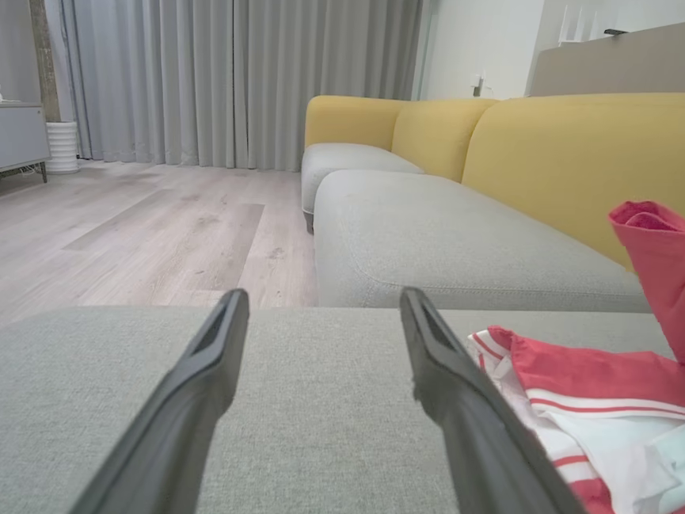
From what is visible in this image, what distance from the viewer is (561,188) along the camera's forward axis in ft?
3.371

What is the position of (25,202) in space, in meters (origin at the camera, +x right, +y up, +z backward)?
(-1.714, 0.299, -1.969)

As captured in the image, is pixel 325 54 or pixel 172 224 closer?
pixel 172 224

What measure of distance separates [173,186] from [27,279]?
1540 millimetres

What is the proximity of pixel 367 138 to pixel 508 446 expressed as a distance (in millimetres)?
2797

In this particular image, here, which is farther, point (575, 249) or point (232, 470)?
point (575, 249)

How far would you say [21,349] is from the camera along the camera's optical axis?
31.6 cm

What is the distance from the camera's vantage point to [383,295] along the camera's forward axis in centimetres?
60.6

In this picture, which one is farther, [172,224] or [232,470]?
[172,224]

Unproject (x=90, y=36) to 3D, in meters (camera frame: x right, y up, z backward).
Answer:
(-2.068, 1.817, -3.046)

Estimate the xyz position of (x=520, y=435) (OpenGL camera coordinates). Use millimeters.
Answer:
(30, -30, -64)

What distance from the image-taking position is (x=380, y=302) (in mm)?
604

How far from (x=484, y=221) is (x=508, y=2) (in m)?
1.653

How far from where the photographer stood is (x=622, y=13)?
1.573m

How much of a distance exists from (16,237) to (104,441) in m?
1.759

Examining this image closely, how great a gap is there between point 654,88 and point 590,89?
0.934 ft

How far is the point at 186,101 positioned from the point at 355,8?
1.620 m

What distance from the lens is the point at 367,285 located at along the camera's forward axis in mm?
626

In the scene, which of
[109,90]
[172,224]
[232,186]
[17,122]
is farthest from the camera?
[109,90]

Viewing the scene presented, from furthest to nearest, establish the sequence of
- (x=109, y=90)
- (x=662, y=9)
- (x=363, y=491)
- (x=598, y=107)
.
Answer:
(x=109, y=90) → (x=662, y=9) → (x=598, y=107) → (x=363, y=491)

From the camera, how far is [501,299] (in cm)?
61.8

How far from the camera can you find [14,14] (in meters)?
2.431

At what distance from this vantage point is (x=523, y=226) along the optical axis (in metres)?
0.902
